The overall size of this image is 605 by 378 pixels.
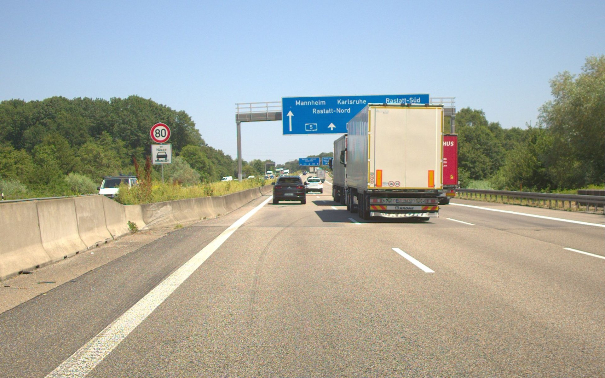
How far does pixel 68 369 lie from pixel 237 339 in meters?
2.08

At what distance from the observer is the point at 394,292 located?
14.7 meters

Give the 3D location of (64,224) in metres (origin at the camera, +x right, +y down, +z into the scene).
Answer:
(-4.61, 0.77, 21.08)

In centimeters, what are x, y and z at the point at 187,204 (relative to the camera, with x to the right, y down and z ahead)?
(-384, 65, 3677)

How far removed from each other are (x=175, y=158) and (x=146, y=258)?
64.3 feet

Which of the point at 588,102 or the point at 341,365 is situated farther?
the point at 588,102

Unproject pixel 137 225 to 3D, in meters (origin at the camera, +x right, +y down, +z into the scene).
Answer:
(-4.53, 1.10, 29.98)

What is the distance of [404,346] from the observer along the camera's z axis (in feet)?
32.7

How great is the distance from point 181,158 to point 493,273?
23.5 meters

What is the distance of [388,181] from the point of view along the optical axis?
115 feet

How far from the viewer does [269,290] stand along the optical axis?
14893 millimetres

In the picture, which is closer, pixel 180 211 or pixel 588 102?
pixel 180 211

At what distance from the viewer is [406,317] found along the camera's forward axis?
1196cm

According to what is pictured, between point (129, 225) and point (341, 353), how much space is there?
65.0ft

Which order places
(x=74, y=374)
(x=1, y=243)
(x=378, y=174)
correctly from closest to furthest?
(x=74, y=374)
(x=1, y=243)
(x=378, y=174)

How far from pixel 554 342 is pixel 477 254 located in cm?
1189

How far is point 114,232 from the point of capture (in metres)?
26.2

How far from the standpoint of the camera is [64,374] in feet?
27.5

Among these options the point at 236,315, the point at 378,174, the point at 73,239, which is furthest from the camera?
the point at 378,174

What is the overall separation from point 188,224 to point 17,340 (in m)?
22.5

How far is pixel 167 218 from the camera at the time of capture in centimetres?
3389

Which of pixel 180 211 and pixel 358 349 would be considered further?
pixel 180 211

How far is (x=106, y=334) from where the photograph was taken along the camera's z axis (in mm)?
10728
